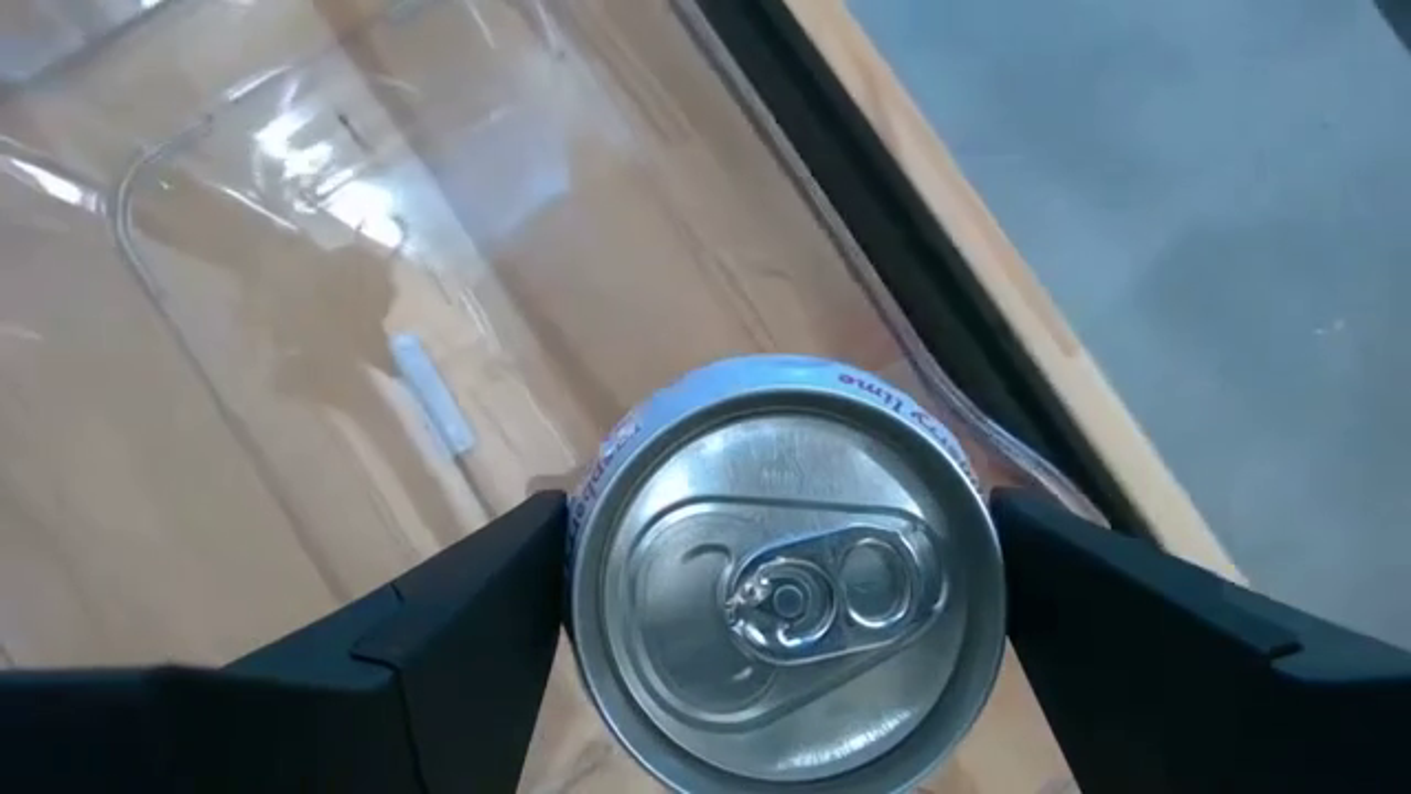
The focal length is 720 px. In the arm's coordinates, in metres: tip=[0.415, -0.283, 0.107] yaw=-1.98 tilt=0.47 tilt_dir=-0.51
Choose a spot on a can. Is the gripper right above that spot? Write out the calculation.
Can: at (785, 570)
Going straight down, the gripper lands at: (788, 520)
Error right in the image ≈ -0.003 m
Error up in the image ≈ -0.006 m
Image right, in the arm's axes = (cos(yaw), sin(yaw)) = (cos(-1.98), sin(-1.98)) = (-0.398, -0.917)
Image up, in the arm's axes = (-sin(yaw), cos(yaw)) = (0.917, -0.398)
Move = error right × image right + error up × image up = -0.003 × (-0.398, -0.917) + (-0.006) × (0.917, -0.398) = (-0.004, 0.005) m
New position = tip + move = (0.415, -0.283) + (-0.004, 0.005) = (0.411, -0.278) m
Distance to move = √((-0.004)² + 0.005²) = 0.006 m
Lined up (within 0.02 m)? 0.006 < 0.02, so yes
